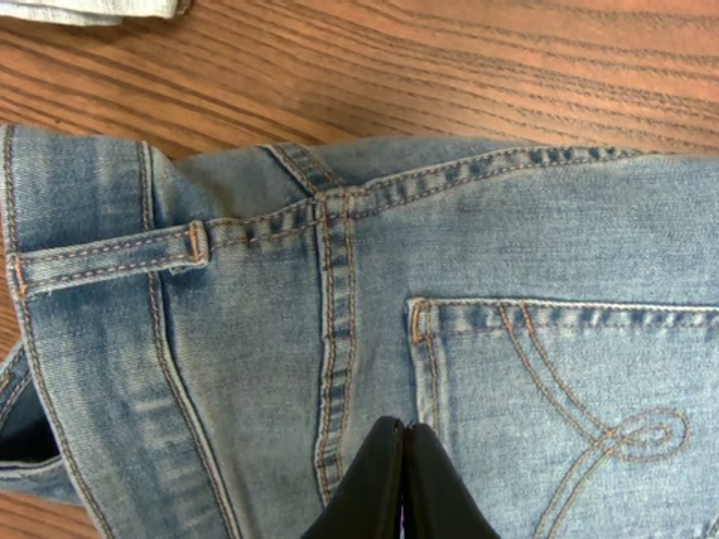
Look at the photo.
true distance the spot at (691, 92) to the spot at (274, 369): 19.8 cm
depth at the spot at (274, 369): 18.6 cm
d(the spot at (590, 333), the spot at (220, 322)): 14.0 cm
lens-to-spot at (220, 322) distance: 18.4 cm
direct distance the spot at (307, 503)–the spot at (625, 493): 12.6 cm
